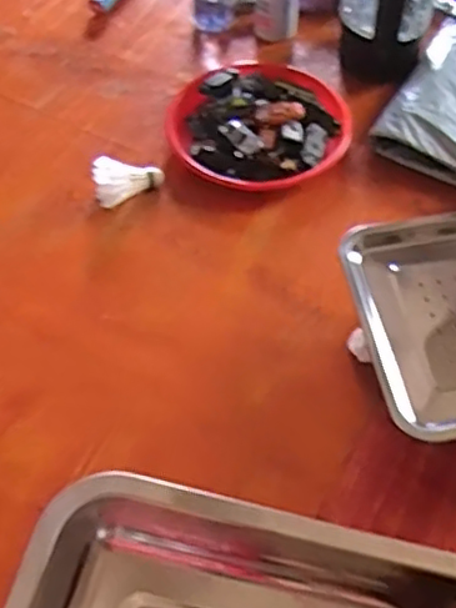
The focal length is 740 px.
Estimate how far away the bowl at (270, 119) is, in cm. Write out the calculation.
Endpoints: (166, 126), (351, 126)
True size: about 26.0 cm
Size in pixels = 351 - 166 = 185 px
Distance = focal length * true size / size in pixels = 740 * 26.0 / 185 = 104.0 cm
